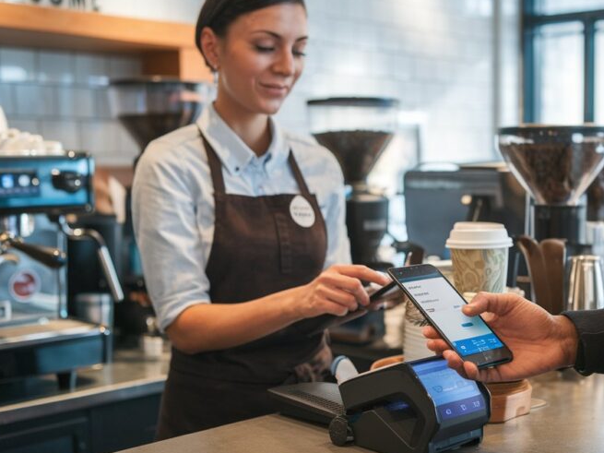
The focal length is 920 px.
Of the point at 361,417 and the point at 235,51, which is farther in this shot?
the point at 235,51

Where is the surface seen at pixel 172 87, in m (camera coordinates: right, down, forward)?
(-0.42, -0.46, 3.04)

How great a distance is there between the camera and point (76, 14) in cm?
293

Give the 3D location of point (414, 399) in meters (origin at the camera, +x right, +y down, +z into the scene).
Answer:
(0.17, 0.26, 1.36)

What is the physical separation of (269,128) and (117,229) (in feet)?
3.06

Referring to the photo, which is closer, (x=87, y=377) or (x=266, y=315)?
(x=266, y=315)

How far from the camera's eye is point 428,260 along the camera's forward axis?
7.59ft

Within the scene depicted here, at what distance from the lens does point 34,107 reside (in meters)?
3.23

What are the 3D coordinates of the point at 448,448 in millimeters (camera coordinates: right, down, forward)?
(225, 341, 1400)

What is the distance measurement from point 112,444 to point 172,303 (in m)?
0.74

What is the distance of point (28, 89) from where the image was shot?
3.20 metres

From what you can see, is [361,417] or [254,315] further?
[254,315]

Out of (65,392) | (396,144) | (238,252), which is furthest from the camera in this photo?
(396,144)

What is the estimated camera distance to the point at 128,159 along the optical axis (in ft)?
11.6

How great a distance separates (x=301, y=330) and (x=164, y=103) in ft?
4.21

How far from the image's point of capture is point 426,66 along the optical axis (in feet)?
17.4

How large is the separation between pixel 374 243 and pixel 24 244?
102 centimetres

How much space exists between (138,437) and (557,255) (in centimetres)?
127

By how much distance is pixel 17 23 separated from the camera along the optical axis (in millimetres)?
2776

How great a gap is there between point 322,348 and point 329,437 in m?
0.66

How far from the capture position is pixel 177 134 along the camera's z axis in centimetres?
212

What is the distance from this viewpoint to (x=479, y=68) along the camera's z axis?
5.78 m

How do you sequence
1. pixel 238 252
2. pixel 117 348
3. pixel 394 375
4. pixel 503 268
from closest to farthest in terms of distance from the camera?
1. pixel 394 375
2. pixel 503 268
3. pixel 238 252
4. pixel 117 348
